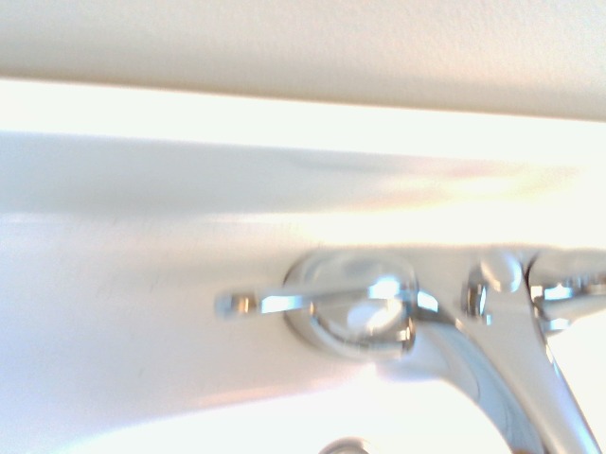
Point (539, 140) further away than point (525, 211)? Format: JSON -> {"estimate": false}
How far does point (350, 230) lie from the point of view of this shot in centimetres? Format: JSON -> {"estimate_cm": 24.8}
Where along the depth axis is point (279, 262), counting from the camera in centimetres? Format: JSON -> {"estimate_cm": 23.7}
how far point (279, 262) from point (525, 211)
Answer in centimetres. Format: JSON -> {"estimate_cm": 12.0}
So how far away from us is point (525, 126) in this picture in centimetres? Format: JSON -> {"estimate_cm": 20.8}
Determine the distance from point (525, 126) to point (240, 275). Answer in centimetres. Format: JSON -> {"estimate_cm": 12.1}
the depth at point (306, 252) in centimetres? Format: JSON -> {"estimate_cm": 24.2}
